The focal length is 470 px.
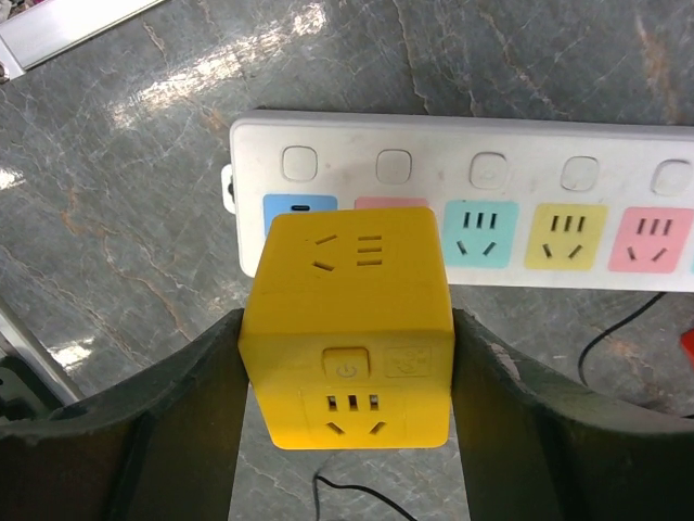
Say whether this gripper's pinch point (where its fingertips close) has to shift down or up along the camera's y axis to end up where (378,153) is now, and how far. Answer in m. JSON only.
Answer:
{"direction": "up", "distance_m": 0.066}

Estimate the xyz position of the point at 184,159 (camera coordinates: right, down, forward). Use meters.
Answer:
(-0.082, -0.051, 0.238)

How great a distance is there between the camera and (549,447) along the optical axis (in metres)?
0.07

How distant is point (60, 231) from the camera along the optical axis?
0.26 meters

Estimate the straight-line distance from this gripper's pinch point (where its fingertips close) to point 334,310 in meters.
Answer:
0.02

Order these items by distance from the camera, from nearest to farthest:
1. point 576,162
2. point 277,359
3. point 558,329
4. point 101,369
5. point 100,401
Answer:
point 100,401, point 277,359, point 576,162, point 558,329, point 101,369

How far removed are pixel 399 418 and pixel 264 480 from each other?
0.24m

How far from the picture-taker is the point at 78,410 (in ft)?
0.25

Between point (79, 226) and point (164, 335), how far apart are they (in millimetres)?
79

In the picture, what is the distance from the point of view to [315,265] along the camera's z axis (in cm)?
14.2

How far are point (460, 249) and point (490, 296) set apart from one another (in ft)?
0.20

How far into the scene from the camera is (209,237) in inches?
10.13

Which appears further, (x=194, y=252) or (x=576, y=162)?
(x=194, y=252)

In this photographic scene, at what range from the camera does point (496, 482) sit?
3.77 inches

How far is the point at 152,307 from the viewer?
0.28 meters

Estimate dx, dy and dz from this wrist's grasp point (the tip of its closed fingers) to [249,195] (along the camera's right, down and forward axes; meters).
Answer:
(-0.045, -0.048, 0.065)

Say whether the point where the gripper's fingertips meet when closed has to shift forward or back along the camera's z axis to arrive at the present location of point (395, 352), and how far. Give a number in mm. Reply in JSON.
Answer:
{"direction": "back", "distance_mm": 25}

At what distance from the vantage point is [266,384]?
13.3 cm

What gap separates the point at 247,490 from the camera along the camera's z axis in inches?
13.67

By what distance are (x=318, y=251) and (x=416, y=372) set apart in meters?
0.05

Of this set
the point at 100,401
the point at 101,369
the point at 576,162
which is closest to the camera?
the point at 100,401

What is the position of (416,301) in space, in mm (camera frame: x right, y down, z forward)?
(19, 11, 126)

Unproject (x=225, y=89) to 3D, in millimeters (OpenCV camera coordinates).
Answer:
(-58, -81, 223)

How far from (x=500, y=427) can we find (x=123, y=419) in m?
0.07

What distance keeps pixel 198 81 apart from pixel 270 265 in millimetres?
125

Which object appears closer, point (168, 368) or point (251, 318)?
point (168, 368)

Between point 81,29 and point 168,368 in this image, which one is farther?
point 81,29
